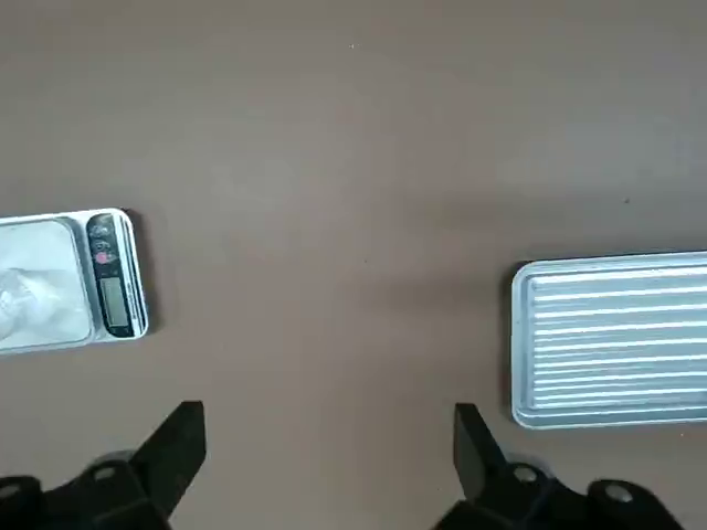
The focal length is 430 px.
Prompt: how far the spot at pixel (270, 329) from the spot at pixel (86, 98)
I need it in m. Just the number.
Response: 0.32

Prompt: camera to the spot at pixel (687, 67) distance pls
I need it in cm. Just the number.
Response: 44

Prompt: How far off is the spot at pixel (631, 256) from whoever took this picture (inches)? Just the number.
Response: 18

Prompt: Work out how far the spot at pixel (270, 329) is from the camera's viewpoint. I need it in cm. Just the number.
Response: 49

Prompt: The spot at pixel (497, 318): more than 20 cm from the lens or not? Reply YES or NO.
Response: YES.

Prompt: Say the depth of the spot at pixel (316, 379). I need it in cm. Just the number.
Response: 50

